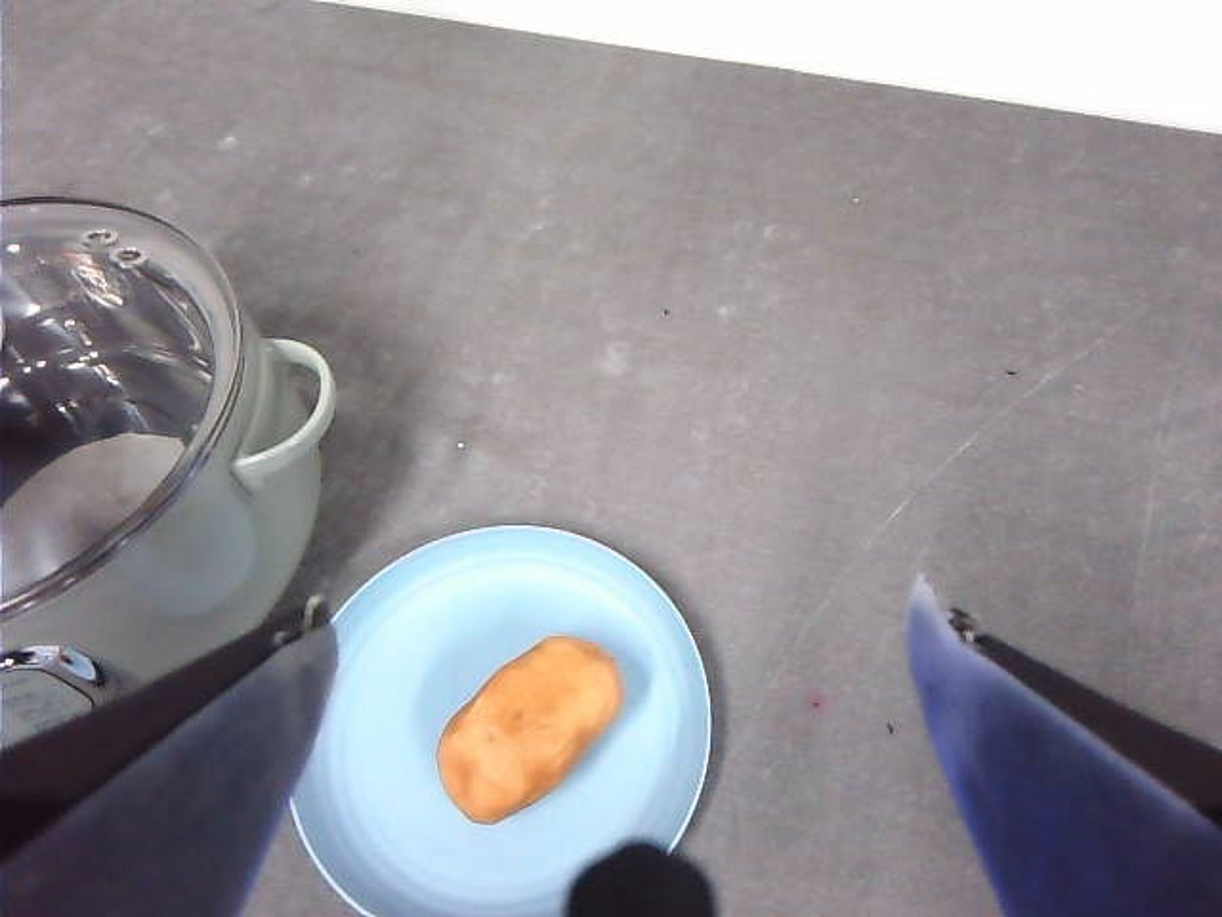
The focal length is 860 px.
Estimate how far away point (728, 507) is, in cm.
49.7
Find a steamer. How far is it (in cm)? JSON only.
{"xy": [210, 535], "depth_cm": 37.9}
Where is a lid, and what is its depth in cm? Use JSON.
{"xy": [94, 381], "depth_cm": 46.7}
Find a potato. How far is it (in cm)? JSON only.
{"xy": [529, 728], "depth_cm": 37.4}
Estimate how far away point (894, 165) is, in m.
0.657
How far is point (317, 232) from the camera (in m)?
0.614
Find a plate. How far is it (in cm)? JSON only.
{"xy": [401, 652], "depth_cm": 44.4}
